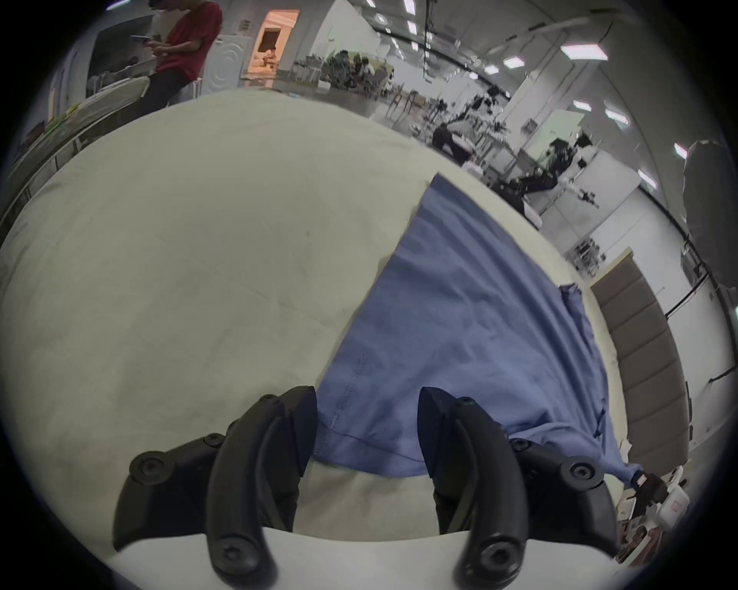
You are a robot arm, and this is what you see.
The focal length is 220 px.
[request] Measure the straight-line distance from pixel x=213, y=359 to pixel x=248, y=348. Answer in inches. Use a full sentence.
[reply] The direct distance between pixel x=213, y=359 and pixel x=248, y=348 works out to 0.9 inches.
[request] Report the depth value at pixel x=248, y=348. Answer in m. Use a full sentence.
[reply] The distance from the camera to pixel x=248, y=348 is 0.113 meters.
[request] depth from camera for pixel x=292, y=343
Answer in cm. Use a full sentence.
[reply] Pixel x=292, y=343 appears at a camera distance of 12.6 centimeters.
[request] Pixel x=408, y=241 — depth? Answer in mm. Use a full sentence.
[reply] Pixel x=408, y=241 sits 229 millimeters from the camera.
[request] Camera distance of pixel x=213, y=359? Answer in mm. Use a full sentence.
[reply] The camera sees pixel x=213, y=359 at a depth of 100 millimeters.
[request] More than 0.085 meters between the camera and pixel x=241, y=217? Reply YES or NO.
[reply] YES
